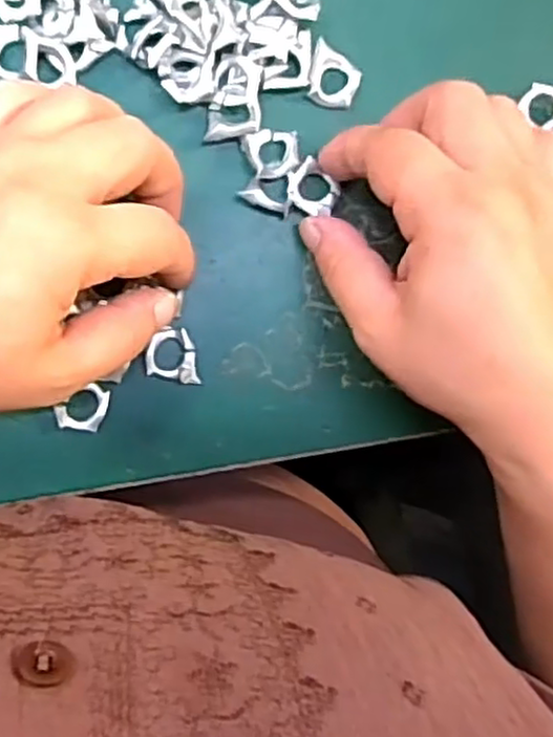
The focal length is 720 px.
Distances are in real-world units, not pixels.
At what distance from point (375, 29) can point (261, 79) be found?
4.9 cm

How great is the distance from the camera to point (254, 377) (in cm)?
28.5

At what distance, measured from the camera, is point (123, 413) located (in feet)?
0.891

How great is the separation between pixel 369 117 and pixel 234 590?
0.185 metres

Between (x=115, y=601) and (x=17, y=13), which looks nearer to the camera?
(x=115, y=601)

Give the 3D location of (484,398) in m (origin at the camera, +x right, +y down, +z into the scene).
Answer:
(0.065, 0.010, 0.237)

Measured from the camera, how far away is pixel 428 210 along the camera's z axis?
230 mm

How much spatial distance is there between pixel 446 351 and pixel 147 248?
0.100 metres

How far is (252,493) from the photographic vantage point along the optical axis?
1.089ft

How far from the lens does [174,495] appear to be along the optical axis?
30.7 centimetres

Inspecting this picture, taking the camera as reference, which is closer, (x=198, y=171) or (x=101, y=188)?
(x=101, y=188)

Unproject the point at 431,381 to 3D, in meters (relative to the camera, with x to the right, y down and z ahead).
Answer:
(0.050, 0.005, 0.243)

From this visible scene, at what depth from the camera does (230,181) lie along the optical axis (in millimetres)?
279

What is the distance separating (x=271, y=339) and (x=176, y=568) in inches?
4.31

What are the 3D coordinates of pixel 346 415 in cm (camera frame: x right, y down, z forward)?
(2.7, 2.0, 29.5)

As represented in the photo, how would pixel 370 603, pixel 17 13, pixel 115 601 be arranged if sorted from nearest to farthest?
pixel 115 601 → pixel 370 603 → pixel 17 13

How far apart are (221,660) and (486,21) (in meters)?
0.257

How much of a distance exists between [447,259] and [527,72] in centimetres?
11.9

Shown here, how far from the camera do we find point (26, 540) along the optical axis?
0.211m

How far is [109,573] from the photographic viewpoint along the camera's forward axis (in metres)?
0.199

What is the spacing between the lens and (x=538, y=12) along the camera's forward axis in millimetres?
301

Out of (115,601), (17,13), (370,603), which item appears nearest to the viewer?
(115,601)

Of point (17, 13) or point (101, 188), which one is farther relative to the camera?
point (17, 13)
